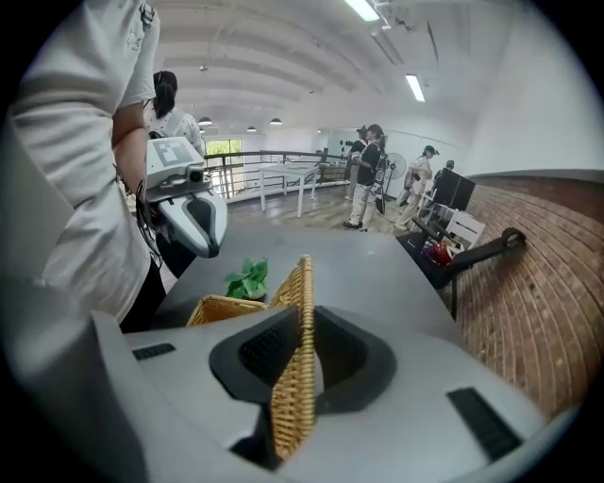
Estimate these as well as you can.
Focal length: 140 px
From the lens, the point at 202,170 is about 0.17 metres away.
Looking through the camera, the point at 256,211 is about 2.61 metres away.
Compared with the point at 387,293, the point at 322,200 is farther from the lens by 3.03 metres.
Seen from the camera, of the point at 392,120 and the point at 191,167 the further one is the point at 392,120.
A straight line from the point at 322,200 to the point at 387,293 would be 3.22 metres long.
